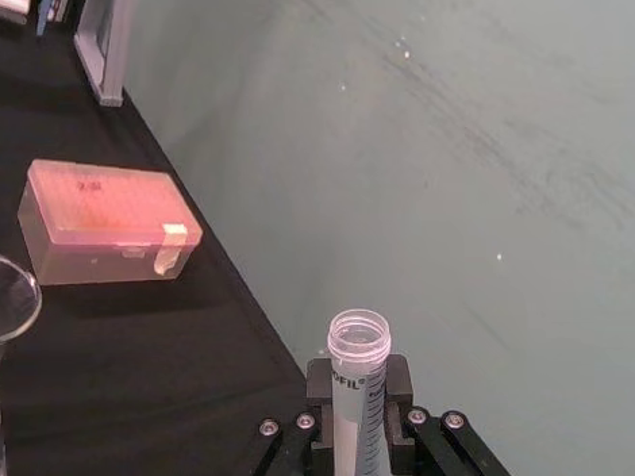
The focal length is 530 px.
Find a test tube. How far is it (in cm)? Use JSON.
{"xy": [357, 379], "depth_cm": 14.4}
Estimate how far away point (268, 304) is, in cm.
100.0
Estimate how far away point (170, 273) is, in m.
0.445
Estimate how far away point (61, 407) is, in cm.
31.8
